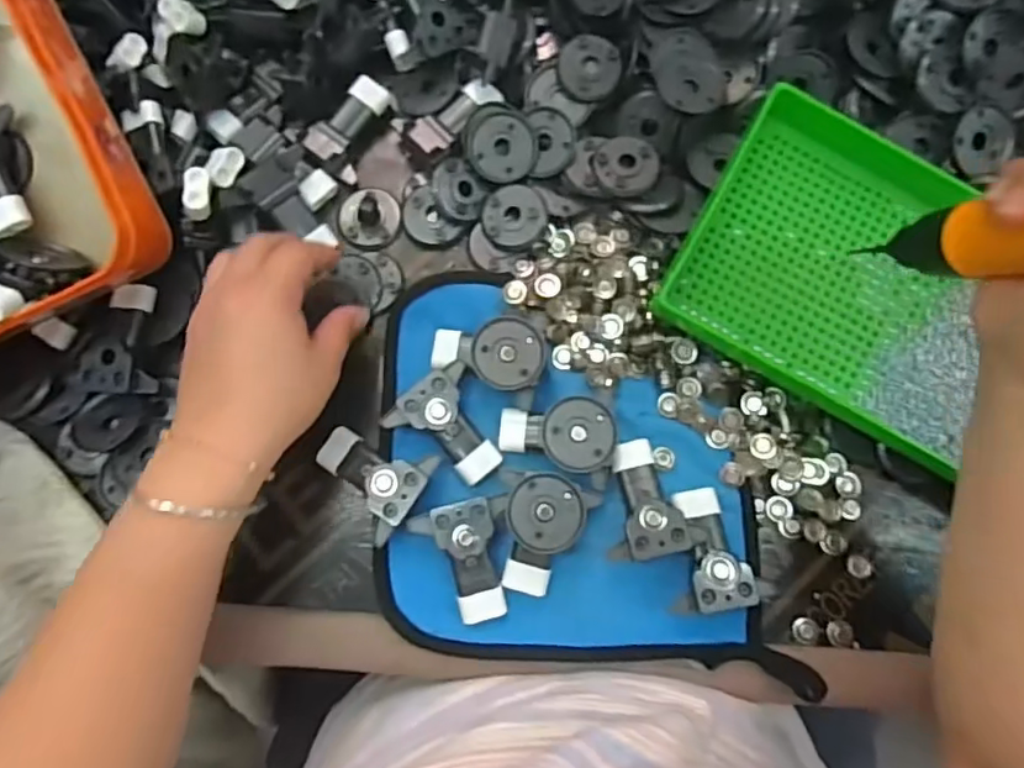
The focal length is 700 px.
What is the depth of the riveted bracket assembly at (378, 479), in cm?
39.9
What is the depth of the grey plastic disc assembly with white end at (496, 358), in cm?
41.2
